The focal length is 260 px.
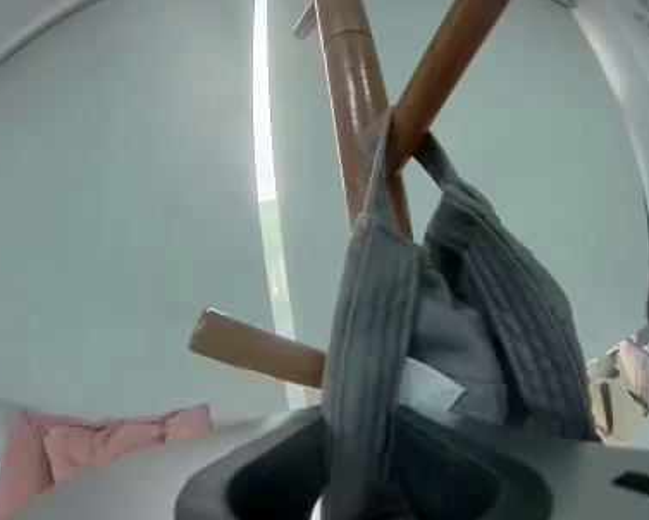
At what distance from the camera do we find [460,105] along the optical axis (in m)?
0.73

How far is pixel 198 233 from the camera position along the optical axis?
2.250ft

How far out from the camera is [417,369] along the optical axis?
0.09m

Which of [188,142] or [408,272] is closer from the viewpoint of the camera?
[408,272]

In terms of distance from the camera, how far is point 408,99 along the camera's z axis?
0.352ft

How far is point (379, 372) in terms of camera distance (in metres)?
0.09

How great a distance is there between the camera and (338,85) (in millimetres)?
134

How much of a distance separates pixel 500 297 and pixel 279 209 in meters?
0.65

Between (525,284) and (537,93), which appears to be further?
(537,93)

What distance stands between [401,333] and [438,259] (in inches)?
1.61

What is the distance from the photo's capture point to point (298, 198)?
0.70m

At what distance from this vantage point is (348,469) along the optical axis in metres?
0.08

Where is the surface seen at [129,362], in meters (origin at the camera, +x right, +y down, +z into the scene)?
(-0.585, 0.292, 0.657)

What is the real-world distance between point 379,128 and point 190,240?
690mm

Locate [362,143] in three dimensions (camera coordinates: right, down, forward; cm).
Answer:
(1.8, -5.8, 12.3)

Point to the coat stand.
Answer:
(345, 92)

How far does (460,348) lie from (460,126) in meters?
0.88

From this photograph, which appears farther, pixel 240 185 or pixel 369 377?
pixel 240 185

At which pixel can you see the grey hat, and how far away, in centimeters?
[496,314], 9.5 centimeters
